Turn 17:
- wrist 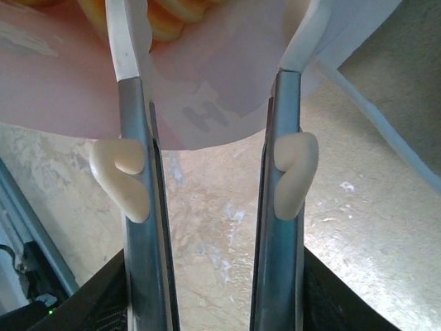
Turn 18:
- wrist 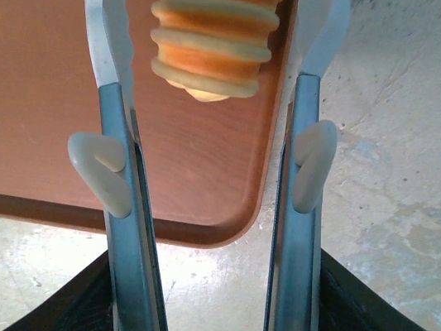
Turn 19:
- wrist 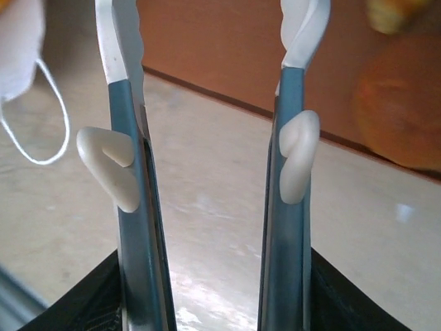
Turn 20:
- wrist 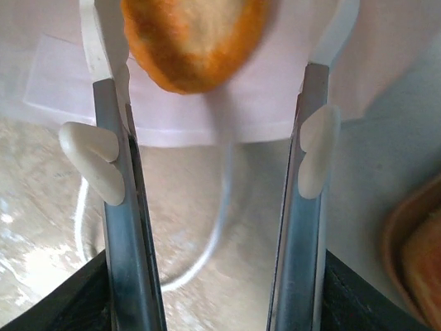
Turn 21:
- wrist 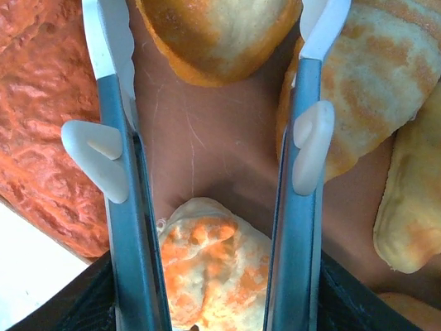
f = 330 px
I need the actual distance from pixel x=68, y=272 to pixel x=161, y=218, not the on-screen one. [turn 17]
around 30.9 centimetres
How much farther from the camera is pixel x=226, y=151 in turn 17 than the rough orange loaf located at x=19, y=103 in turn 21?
5.7 centimetres
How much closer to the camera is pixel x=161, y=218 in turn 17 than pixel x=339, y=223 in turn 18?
13.1 centimetres
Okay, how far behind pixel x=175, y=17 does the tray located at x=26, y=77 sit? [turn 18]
around 4.1 centimetres
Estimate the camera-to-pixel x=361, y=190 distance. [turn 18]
around 20.6 centimetres
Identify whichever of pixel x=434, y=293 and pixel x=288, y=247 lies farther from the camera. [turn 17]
pixel x=434, y=293
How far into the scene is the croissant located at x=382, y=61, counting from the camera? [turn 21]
around 13.9 centimetres
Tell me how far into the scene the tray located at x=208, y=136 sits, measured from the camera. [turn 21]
around 18.2 centimetres
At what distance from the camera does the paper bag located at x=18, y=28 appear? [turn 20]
around 19.9 centimetres
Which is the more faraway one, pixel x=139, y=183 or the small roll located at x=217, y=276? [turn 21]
the small roll located at x=217, y=276
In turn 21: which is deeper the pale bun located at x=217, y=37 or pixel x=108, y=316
the pale bun located at x=217, y=37
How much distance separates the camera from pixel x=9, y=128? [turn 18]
around 19.7 centimetres
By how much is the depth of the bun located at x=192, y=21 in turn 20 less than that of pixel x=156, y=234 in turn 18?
4.8 centimetres
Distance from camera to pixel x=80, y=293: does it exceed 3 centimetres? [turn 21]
yes
